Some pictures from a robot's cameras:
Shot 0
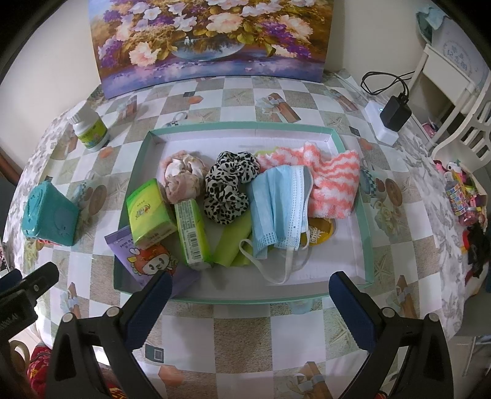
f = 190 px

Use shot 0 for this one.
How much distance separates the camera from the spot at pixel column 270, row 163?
Approximately 21.6 cm

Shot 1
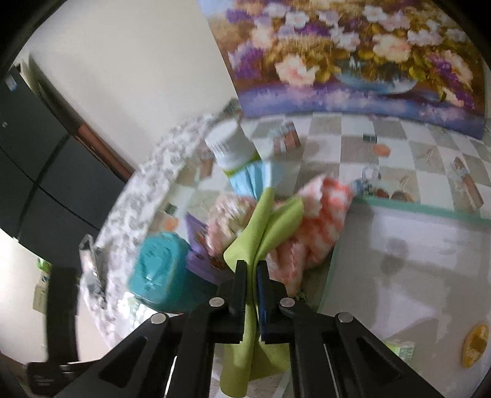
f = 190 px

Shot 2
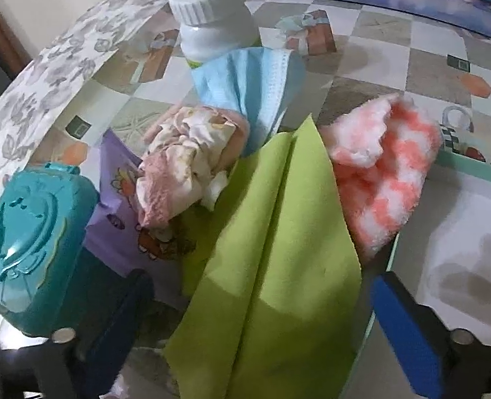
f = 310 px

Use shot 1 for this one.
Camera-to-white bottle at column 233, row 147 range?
Approximately 22.4 cm

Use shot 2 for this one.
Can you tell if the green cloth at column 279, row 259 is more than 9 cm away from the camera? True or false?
True

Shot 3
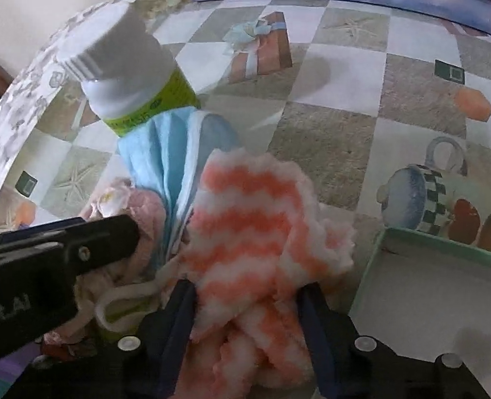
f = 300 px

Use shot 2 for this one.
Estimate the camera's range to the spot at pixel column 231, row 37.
Approximately 18.2 cm

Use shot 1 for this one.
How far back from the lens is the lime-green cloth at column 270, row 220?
Approximately 15.3 cm

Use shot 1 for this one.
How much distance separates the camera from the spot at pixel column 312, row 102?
Approximately 31.7 cm

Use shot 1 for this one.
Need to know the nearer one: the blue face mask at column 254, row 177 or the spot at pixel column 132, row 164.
The blue face mask at column 254, row 177

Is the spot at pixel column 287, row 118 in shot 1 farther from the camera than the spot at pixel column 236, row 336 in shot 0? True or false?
True

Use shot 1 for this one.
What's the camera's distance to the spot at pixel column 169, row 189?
Approximately 34.8 cm

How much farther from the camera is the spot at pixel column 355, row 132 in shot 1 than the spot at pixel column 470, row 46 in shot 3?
8.9 cm

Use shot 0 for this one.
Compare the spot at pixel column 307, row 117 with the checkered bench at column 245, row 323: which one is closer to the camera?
The checkered bench at column 245, row 323

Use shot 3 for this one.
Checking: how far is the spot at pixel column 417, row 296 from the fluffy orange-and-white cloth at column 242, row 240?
Approximately 8.9 cm

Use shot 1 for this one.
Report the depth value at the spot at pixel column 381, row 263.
Approximately 16.0 cm

